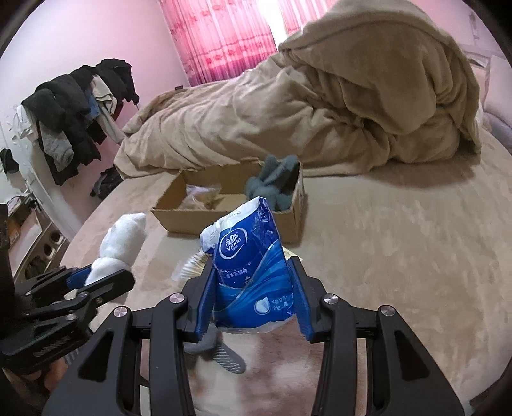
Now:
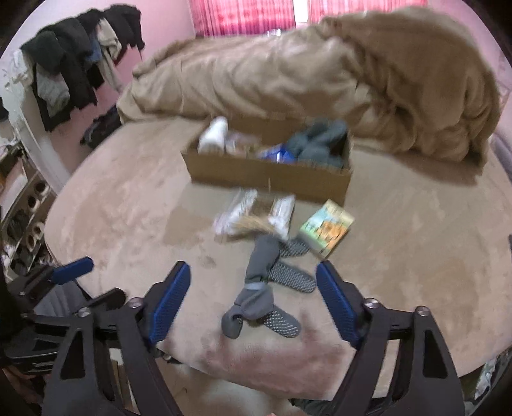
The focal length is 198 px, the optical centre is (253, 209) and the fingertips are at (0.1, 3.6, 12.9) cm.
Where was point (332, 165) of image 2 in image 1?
[281, 204]
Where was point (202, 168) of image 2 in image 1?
[171, 222]
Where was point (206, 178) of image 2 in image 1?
[176, 231]
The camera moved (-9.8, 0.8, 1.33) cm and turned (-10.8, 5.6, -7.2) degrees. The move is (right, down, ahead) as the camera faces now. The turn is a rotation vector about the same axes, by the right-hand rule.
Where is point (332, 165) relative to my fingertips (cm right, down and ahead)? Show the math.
In image 1: (281, 204)
Lens distortion: too large to triangulate
Estimated depth ≈ 28.6 cm
Right of the camera ≈ 12.4 cm
Down from the camera ≈ -6.9 cm
Offset = (right, down, depth) - fingertips = (12.4, -6.9, 28.6) - (0.1, 3.6, 12.9) = (12.3, -10.5, 15.7) cm
Would the fingertips close on that exact spot? no
